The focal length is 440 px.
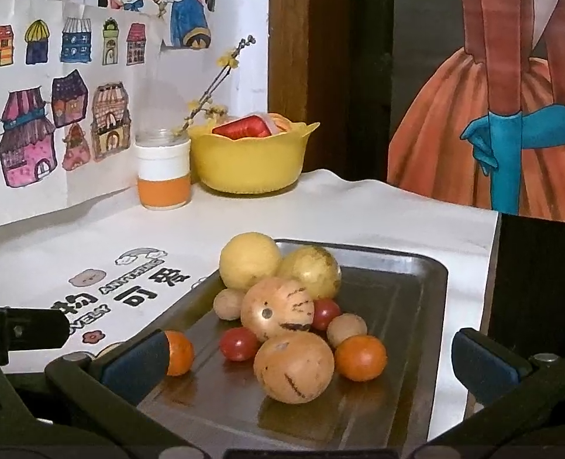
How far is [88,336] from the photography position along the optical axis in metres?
0.310

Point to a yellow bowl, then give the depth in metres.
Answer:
(250, 162), 0.611 metres

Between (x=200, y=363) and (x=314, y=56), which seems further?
(x=314, y=56)

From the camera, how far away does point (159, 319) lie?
316 mm

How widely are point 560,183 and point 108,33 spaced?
0.871 m

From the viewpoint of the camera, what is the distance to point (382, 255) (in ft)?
1.387

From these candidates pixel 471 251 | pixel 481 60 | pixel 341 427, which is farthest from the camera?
pixel 481 60

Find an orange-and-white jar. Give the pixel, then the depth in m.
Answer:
[163, 169], 0.580 m

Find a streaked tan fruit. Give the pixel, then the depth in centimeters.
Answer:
(278, 307), 29.2 centimeters

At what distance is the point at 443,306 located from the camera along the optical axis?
320mm

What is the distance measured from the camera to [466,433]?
5.9 cm

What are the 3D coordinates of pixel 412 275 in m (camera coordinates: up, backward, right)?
(-0.044, -0.404, 0.124)

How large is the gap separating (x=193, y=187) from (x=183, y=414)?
20.12 inches

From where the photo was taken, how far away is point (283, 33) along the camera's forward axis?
2.382ft

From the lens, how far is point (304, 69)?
0.732 meters

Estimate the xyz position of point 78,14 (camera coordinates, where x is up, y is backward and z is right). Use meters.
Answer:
(0.265, -0.455, -0.258)

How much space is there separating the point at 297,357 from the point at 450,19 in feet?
2.651

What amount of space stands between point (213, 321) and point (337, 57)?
66.7cm

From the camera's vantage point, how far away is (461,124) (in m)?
0.838

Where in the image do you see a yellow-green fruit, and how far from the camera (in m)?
(313, 270), 0.328 m

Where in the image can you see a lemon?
(250, 261)

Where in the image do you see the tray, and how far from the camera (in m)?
(413, 285), 0.385 m
